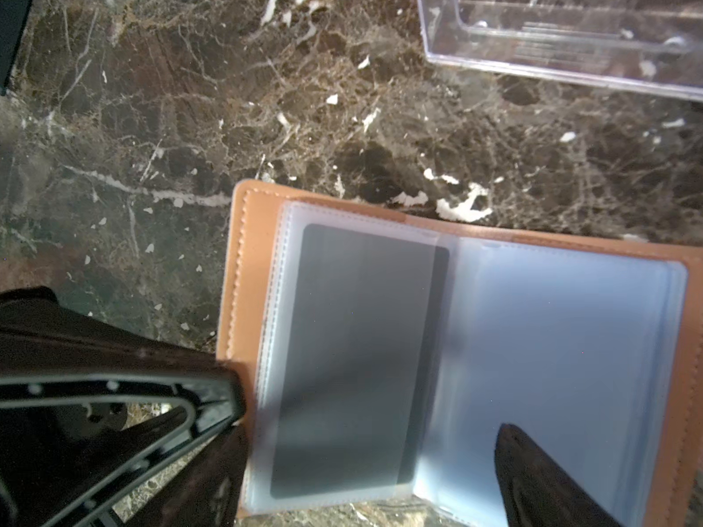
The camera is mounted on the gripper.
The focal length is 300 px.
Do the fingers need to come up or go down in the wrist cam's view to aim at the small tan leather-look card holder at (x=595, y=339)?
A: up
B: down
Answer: A: up
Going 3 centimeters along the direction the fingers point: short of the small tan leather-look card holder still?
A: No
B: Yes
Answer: A: No
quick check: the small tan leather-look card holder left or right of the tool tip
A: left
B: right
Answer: B: right
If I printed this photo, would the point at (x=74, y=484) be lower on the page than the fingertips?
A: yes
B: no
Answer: A: yes
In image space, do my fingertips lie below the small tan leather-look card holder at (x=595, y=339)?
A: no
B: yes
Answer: B: yes
